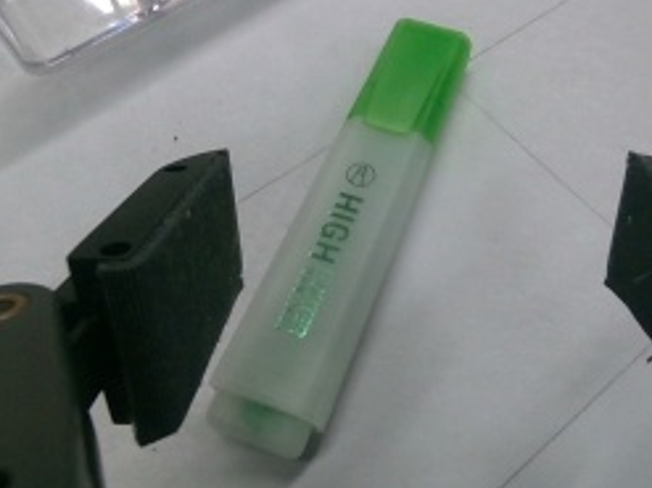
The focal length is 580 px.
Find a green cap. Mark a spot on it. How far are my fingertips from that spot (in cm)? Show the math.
Where the fingertips would meet: pixel (413, 220), depth ~ 10.8 cm
Green cap: pixel (410, 91), depth ~ 15.3 cm
Forward = object depth - fingertip depth = 15.3 - 10.8 = 4.5 cm
Right of the fingertips ~ 0.1 cm
Down from the fingertips ~ -3.7 cm
Total distance = sqrt(forward**2 + right**2 + down**2) = sqrt(4.5**2 + 0.1**2 + (-3.7)**2) = 5.8 cm
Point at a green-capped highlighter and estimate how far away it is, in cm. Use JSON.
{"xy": [283, 362], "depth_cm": 11.8}
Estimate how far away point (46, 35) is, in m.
0.176
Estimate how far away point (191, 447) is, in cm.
12.2
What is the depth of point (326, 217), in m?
0.134
